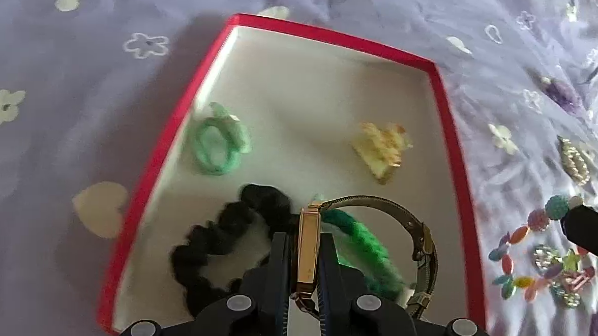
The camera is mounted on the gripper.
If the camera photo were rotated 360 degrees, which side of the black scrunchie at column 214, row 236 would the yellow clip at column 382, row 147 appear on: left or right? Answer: right
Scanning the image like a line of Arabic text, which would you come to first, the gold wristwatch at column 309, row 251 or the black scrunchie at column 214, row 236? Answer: the gold wristwatch
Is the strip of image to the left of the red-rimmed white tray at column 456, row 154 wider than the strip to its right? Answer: yes
